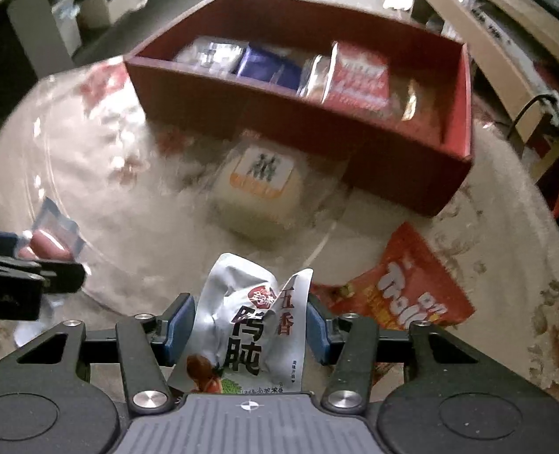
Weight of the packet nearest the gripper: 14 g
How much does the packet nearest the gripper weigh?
The packet nearest the gripper weighs 14 g.
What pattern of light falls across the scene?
Small, scattered bright speckles of light are dotted across the surfaces.
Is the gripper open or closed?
Open
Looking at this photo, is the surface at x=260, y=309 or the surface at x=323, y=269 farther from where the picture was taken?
surface at x=323, y=269
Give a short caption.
Gripper above packaged snacks beside a box
